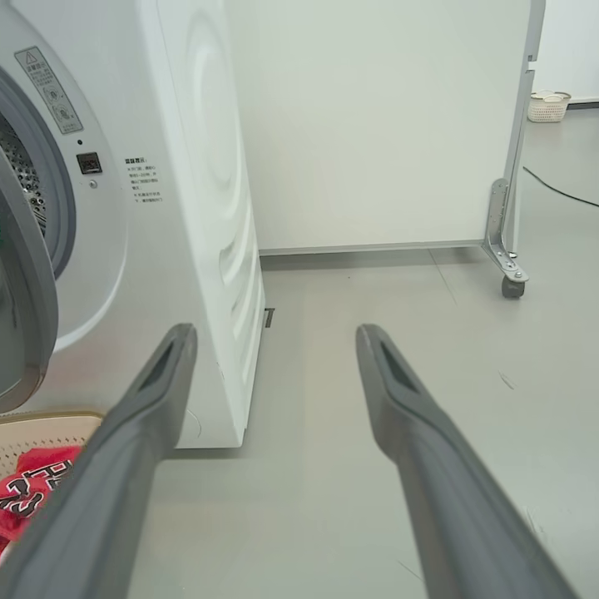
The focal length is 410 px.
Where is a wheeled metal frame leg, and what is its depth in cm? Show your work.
Pixel: (513, 285)
Endpoints: (490, 190), (513, 297)
Size in the image = √((513 − 490)² + (297 − 190)²) = 109 px
Physical size ≈ 27.0 cm
Distance from the camera = focal length × physical size ÷ size in the image = 410 × 27.0 ÷ 109 = 101.6 cm
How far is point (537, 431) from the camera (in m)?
0.634
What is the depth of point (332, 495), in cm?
60.2
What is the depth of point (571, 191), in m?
1.445
